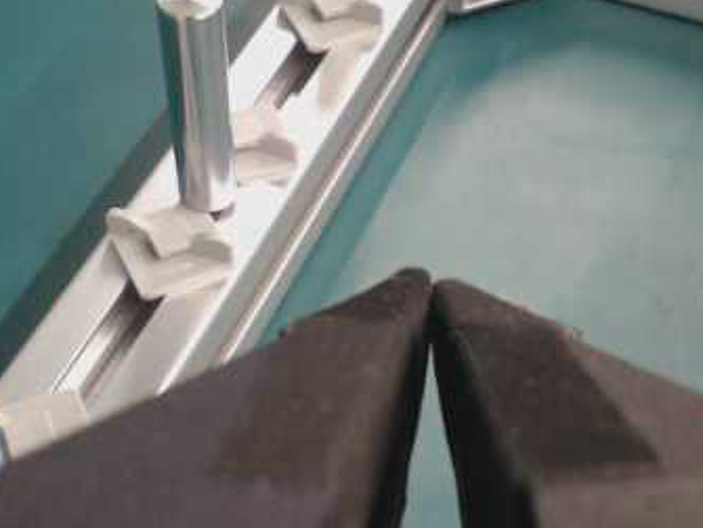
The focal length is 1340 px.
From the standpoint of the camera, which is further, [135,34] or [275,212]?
[135,34]

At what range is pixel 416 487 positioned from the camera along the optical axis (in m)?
0.26

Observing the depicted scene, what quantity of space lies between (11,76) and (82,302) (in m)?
0.10

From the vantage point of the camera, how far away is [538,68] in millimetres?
338

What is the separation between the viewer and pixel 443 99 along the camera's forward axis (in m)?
0.33

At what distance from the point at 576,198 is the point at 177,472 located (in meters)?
0.23

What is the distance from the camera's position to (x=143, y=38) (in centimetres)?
34.0

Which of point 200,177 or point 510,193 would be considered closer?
point 200,177

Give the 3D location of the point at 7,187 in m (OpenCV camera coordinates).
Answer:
(-0.078, -0.017, 0.305)

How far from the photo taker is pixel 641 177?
1.029 ft

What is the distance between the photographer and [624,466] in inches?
3.33

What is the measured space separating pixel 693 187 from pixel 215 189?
0.12m

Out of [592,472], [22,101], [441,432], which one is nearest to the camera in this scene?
[592,472]

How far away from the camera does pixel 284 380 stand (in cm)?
10.4

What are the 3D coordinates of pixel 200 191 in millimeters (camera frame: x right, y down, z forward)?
(-29, -14, 258)

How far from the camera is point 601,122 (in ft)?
1.07

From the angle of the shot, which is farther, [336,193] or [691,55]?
[691,55]

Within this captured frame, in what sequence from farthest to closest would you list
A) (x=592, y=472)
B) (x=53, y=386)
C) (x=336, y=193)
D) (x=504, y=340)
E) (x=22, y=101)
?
(x=22, y=101) > (x=336, y=193) > (x=53, y=386) > (x=504, y=340) > (x=592, y=472)

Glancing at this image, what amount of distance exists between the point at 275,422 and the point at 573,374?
0.03 metres

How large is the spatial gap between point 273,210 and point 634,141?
0.10 metres

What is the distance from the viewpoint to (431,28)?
0.34m

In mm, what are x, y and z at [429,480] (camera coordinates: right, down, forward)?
(15, 42, 257)

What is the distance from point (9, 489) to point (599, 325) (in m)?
0.21
